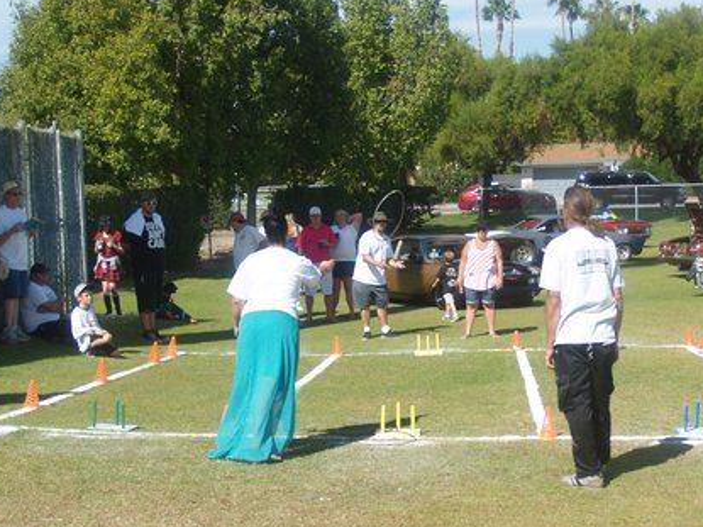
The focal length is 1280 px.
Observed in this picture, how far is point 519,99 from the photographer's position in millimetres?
67178

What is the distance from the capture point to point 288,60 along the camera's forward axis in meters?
35.8

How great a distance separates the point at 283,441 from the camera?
9028 mm

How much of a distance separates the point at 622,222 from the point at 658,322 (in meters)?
20.8

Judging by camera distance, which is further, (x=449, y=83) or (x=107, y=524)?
(x=449, y=83)

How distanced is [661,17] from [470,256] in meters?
43.6

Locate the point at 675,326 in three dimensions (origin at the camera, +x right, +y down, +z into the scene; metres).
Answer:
(4.95, 0.96, 19.65)

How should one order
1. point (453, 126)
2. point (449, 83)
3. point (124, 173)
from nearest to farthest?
point (124, 173) < point (449, 83) < point (453, 126)

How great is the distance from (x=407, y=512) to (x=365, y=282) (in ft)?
37.9

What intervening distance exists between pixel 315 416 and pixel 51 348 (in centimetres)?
643

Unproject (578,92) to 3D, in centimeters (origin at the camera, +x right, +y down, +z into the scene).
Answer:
(1026, -773, 5794)

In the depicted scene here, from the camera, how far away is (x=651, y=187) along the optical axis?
48525 millimetres

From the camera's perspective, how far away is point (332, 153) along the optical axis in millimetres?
39952

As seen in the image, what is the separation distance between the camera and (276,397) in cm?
897

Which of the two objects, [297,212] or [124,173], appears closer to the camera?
[124,173]

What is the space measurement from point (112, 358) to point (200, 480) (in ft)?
25.9

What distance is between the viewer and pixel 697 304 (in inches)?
945

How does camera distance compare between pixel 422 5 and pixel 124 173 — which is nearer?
pixel 124 173

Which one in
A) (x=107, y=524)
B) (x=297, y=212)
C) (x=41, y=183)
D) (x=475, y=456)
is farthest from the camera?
(x=297, y=212)

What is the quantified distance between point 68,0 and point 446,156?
38030mm

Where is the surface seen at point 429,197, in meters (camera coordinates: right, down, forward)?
(3.13, -2.65, 51.47)

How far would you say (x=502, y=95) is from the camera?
221 feet

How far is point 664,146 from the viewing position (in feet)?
189
